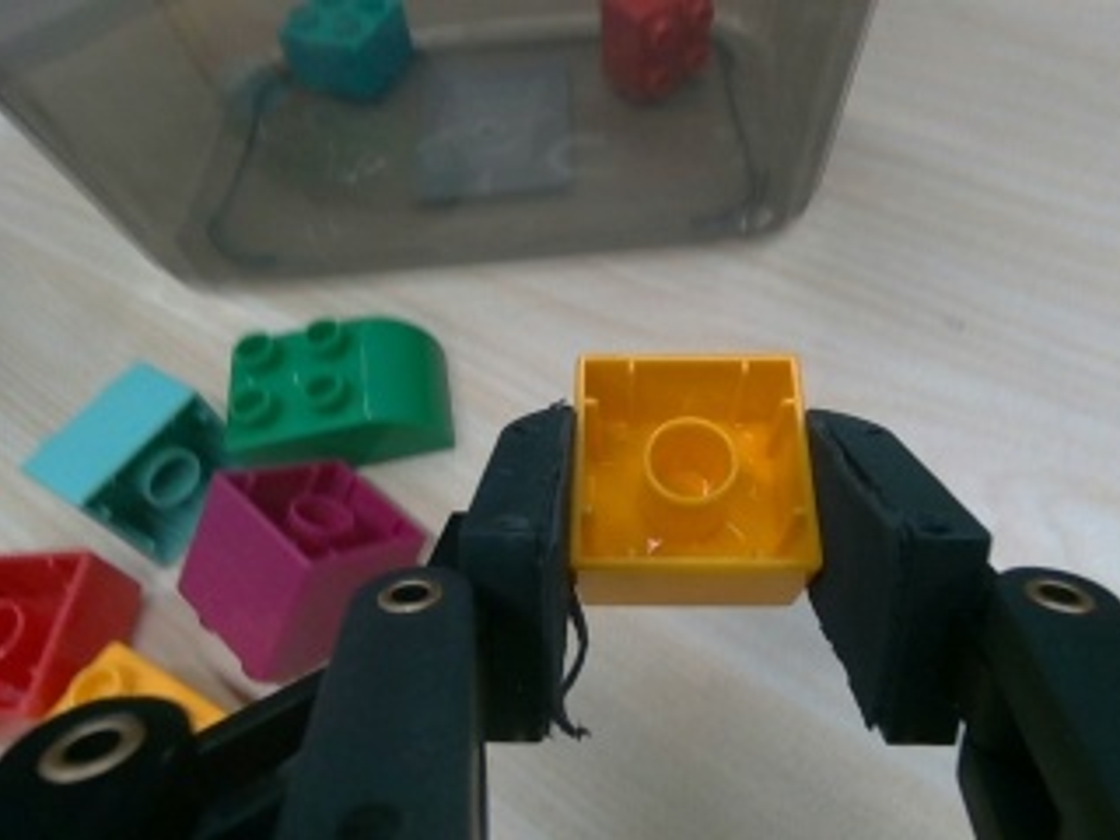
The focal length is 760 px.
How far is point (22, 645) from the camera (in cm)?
14.5
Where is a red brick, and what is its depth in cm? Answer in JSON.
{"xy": [8, 635], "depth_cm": 15.1}
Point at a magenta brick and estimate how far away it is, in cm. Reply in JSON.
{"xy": [299, 558], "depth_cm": 13.9}
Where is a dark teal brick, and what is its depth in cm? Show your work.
Pixel: (348, 43)
Opposite edges: (285, 52), (411, 52)
Size in pixels = 411 - 285 = 126 px
Actual size ≈ 2.6 cm
Depth = focal length · actual size / size in pixels = 760 · 2.6 / 126 = 15.7 cm
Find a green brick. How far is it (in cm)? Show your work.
Pixel: (344, 386)
Opposite edges: (230, 394), (451, 388)
Size in pixels = √((451 - 230)² + (394 - 388)²) = 221 px
Actual size ≈ 5.0 cm
Depth = focal length · actual size / size in pixels = 760 · 5.0 / 221 = 17.2 cm
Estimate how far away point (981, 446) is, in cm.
18.1
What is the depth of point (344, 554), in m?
0.15
